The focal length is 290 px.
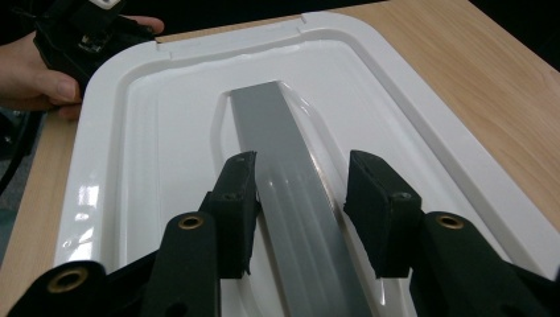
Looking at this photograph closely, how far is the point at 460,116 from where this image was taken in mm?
306

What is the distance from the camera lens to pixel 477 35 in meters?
0.390

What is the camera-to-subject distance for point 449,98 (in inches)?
12.67

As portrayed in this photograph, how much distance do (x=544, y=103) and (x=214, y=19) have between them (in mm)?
458

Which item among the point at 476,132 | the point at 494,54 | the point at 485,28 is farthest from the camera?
the point at 485,28

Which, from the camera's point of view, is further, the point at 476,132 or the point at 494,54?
the point at 494,54

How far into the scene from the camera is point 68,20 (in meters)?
0.231

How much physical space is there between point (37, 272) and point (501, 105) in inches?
18.50

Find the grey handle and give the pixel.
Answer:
[291,192]

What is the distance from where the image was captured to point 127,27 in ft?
0.941

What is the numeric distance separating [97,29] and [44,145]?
0.147 meters

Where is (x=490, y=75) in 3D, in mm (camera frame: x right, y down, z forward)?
(254, -99, 342)

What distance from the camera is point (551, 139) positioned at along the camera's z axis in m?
0.286

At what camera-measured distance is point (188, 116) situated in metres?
0.204

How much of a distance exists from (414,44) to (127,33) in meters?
0.347

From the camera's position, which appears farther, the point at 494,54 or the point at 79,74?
the point at 494,54

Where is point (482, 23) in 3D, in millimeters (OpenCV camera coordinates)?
(290, -193, 406)

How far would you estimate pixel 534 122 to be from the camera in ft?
0.983
